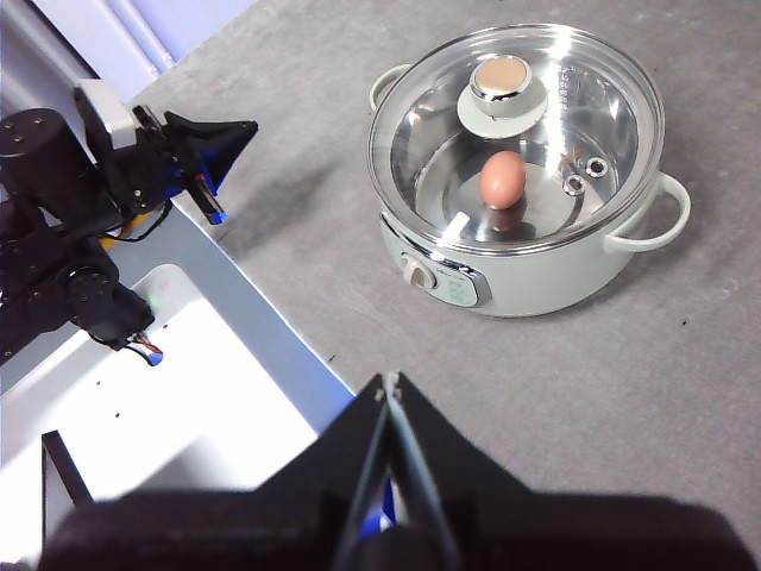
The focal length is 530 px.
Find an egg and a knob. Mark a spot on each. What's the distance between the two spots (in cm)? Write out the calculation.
Egg: at (503, 173), depth ≈ 48.2 cm
Knob: at (416, 274), depth ≈ 45.7 cm
Difference in the image plane ≈ 12.1 cm
Depth difference = 48.2 - 45.7 = 2.5 cm
Straight-line distance = √(difference in the image plane² + depth difference²) = √(12.1² + 2.5²) = 12.4 cm
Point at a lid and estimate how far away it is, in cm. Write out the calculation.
Position in the image: (542, 92)
Edges: (370, 139), (661, 139)
Apparent size = 661 - 370 = 291 px
Actual size ≈ 23.7 cm
Distance = focal length × actual size / apparent size = 530 × 23.7 / 291 = 43.2 cm
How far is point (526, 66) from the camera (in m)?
0.398
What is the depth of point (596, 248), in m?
0.408
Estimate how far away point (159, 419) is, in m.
0.546
